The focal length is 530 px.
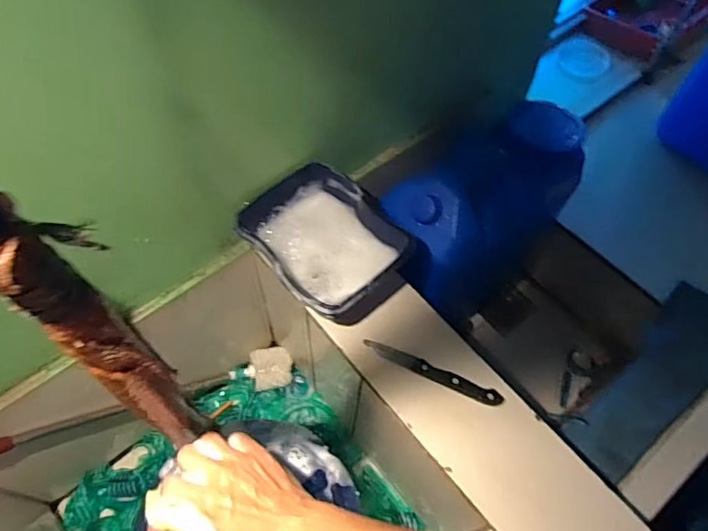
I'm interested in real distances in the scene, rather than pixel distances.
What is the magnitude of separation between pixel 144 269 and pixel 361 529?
0.41 meters

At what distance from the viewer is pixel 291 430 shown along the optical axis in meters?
0.64

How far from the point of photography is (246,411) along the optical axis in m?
1.00

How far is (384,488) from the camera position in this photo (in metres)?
0.94

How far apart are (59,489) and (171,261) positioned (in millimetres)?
533

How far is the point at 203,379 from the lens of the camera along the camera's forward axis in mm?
927

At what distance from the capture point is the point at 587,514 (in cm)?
60.2

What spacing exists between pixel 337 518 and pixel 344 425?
571 millimetres

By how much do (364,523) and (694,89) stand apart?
3.334ft

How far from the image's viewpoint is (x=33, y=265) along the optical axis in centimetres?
21.7

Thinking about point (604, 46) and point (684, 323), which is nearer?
point (684, 323)

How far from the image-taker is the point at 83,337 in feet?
0.88

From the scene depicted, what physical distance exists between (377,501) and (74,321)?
31.48 inches

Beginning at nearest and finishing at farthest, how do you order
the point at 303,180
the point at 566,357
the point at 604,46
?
the point at 303,180 → the point at 566,357 → the point at 604,46

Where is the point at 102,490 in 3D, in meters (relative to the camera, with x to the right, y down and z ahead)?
(-0.444, 0.398, 0.911)

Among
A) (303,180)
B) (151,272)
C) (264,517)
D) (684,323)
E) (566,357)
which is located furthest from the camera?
(566,357)

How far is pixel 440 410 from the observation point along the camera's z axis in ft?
2.15

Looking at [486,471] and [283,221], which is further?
[283,221]

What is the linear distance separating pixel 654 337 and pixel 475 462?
45.5 centimetres

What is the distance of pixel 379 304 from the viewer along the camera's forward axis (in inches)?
28.95

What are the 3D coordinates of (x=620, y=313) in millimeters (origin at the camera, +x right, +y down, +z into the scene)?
(521, 93, 1075)

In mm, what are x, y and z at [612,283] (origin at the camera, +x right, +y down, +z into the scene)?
(511, 36, 1087)

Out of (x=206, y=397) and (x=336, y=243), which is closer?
(x=336, y=243)
